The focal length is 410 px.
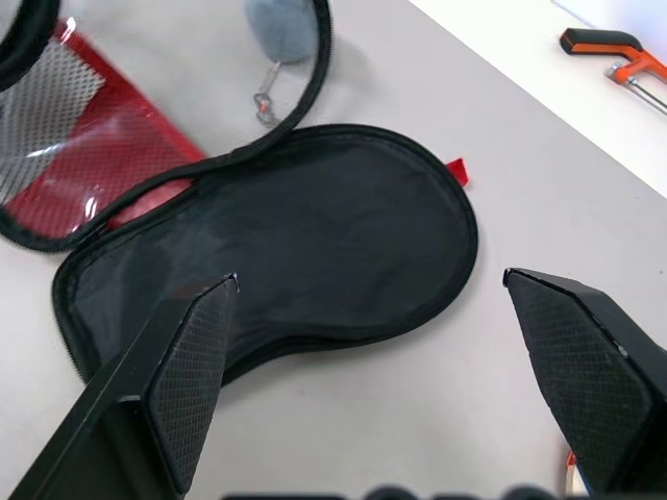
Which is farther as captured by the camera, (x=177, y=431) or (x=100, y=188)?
(x=100, y=188)

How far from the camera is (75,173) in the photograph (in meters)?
0.256

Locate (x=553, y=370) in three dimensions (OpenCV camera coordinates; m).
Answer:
(0.046, 0.024, 0.083)

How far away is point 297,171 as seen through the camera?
10.97 inches

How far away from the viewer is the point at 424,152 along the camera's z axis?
0.296 m

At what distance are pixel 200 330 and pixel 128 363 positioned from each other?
0.017m

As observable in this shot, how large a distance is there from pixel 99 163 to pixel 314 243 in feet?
0.476

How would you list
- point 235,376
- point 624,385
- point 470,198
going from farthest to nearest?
1. point 470,198
2. point 235,376
3. point 624,385

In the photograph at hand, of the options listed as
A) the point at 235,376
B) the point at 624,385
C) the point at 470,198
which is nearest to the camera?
the point at 624,385

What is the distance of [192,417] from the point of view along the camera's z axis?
75mm

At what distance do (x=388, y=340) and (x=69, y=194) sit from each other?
21.1 cm

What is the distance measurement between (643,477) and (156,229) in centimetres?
24.1

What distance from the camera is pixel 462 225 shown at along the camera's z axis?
0.910ft

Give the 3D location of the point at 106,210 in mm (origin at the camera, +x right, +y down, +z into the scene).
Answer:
(-127, -23, 241)

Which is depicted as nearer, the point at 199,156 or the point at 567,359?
the point at 567,359

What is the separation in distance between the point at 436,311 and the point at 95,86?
260mm

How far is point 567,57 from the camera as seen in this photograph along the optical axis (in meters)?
0.485

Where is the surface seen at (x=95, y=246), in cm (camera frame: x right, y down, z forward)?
(-13.2, -0.2, 23.7)

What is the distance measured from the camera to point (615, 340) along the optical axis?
0.066 meters

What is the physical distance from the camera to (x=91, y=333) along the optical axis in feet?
0.711

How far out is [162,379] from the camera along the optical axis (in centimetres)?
6.3

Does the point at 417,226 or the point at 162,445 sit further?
the point at 417,226

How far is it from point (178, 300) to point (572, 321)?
7.5 centimetres
